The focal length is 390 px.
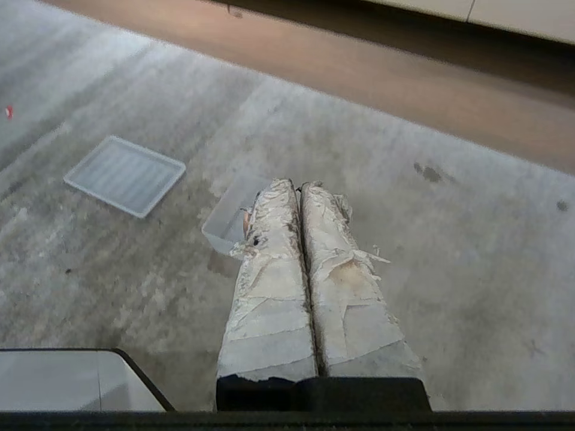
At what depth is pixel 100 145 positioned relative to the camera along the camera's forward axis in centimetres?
101.4

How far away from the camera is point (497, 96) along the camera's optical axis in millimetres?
1112

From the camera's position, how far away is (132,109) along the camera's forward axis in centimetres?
110.3

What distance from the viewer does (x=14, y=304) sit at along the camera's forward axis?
0.751 meters

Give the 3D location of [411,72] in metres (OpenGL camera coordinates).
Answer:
(0.372, 0.433, -1.182)

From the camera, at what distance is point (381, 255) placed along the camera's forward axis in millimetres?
812

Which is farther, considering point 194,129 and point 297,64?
point 297,64

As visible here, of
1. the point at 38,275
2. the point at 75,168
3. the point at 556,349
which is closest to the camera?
the point at 556,349

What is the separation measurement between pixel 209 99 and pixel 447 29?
833 mm

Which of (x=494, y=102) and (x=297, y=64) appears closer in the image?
(x=494, y=102)

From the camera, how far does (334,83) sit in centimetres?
115.8

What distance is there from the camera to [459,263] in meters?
0.802

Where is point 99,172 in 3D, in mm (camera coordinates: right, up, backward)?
(-485, 110, -956)

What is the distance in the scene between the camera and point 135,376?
0.442m

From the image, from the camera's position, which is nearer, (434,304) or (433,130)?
(434,304)

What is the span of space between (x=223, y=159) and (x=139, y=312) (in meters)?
0.430

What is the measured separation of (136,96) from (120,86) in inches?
3.34

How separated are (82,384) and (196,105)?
33.40 inches

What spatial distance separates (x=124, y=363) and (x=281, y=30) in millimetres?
1224

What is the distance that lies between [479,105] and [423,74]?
0.189 m

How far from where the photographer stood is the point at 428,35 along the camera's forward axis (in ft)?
4.227

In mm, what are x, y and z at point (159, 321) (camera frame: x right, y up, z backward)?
(-252, -206, -730)

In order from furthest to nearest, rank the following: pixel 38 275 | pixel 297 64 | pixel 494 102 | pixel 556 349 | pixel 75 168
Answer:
pixel 297 64 > pixel 494 102 > pixel 75 168 > pixel 38 275 > pixel 556 349
